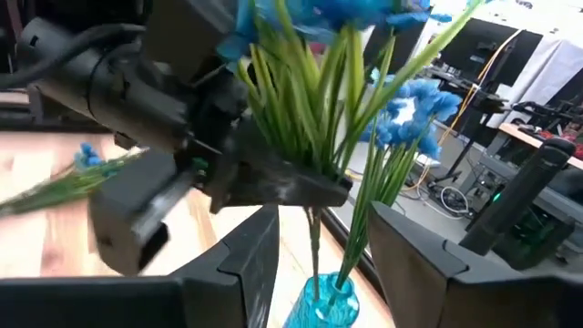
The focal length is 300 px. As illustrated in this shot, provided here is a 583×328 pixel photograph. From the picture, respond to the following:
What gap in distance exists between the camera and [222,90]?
0.555 feet

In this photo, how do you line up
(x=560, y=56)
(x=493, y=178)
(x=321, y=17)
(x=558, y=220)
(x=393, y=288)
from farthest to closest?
(x=560, y=56)
(x=493, y=178)
(x=558, y=220)
(x=321, y=17)
(x=393, y=288)

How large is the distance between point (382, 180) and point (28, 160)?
1.737 feet

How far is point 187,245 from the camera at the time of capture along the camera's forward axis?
0.411 metres

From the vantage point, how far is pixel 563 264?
2469mm

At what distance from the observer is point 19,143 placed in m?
0.479

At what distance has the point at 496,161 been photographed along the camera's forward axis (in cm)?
264.6

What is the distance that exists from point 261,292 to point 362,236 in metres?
0.223

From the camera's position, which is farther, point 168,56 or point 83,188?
point 83,188

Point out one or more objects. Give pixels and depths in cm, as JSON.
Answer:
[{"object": "blue vase", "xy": [328, 305], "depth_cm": 29.5}]

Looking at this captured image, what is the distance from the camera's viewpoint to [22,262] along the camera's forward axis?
32.4cm

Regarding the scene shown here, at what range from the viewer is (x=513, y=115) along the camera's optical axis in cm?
277.4

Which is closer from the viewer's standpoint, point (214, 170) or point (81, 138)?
point (214, 170)

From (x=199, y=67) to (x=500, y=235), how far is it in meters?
2.008

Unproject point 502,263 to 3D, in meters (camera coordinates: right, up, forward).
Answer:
(1.619, -0.781, 2.290)

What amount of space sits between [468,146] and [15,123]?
333.7 cm

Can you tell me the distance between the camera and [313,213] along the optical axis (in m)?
0.197

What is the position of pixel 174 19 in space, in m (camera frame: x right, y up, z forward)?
(-0.057, 0.068, 0.137)
